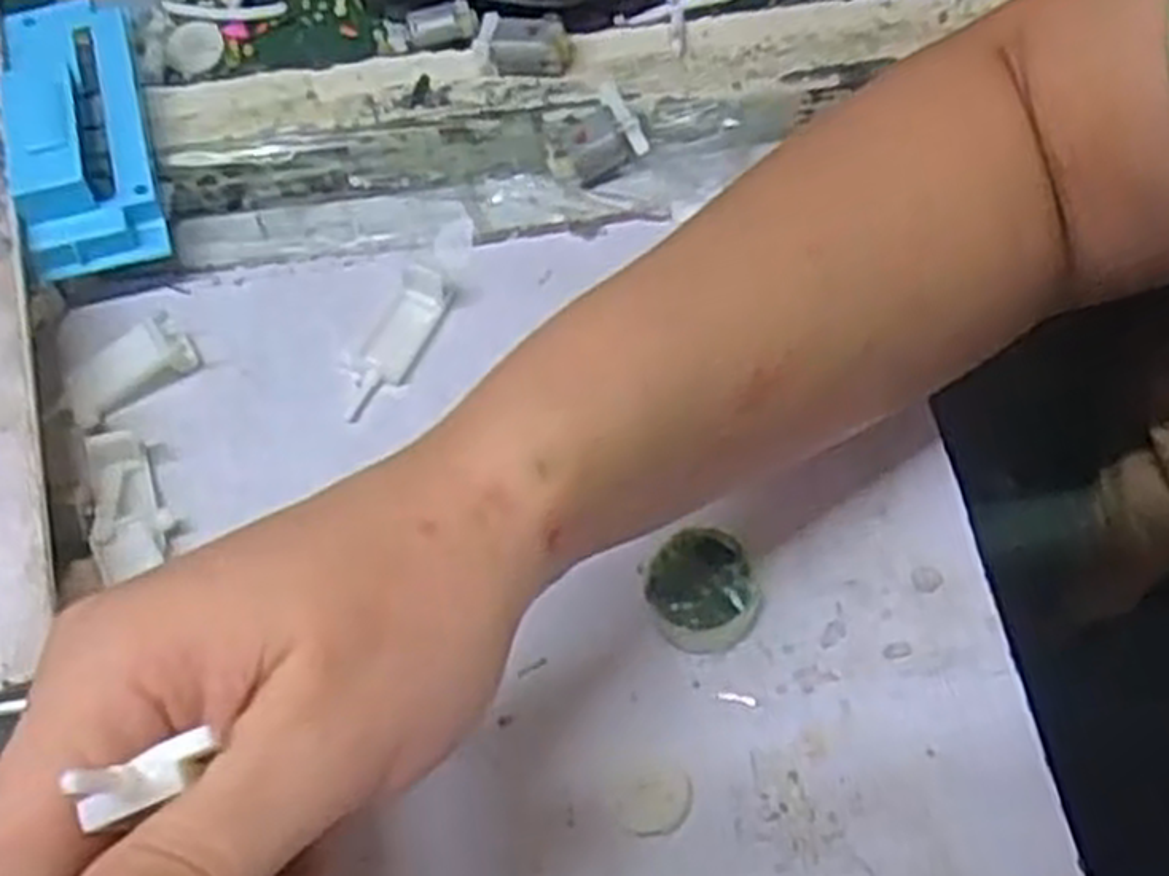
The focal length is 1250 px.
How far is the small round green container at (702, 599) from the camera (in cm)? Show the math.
Edges: (700, 527), (700, 654)
True span: about 3.7 cm
Span in pixels = 654 - 527 = 127 px
Depth = focal length * true span / span in pixels = 1250 * 3.7 / 127 = 36.4 cm
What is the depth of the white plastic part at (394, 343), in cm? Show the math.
Edges: (437, 269), (347, 422)
True span: about 6.0 cm
Span in pixels = sqrt((437 - 347)^2 + (422 - 269)^2) = 178 px
Depth = focal length * true span / span in pixels = 1250 * 6.0 / 178 = 42.1 cm
